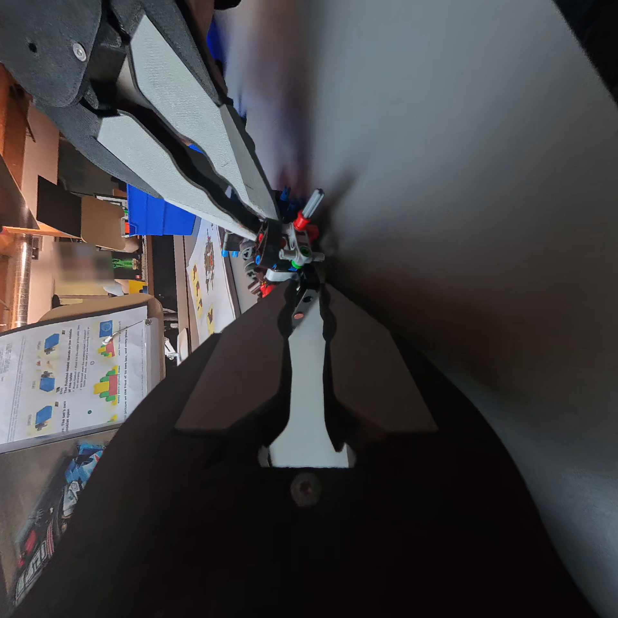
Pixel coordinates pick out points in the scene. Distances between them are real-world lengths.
### Compute the norm of the vector from the spot at (264, 143) to the spot at (343, 195).
~0.129 m

### Can you tell if the spot at (472, 91) is more than 0.04 m away from the camera? (Y/N)
Y

### Which is closer to where the photo was taken from, the spot at (264, 143) or the spot at (6, 332)?
The spot at (264, 143)

### whether the spot at (121, 516) is farther from the viewer than the spot at (165, 322)
(Y/N)
N

### Is the gap between the camera and the spot at (343, 195) smaller than 0.061 m? (Y/N)
N

### How far from the spot at (6, 332) is the spot at (233, 126)?
~0.681 m

### How far away from the viewer does the spot at (233, 126) sit?
~0.126 m

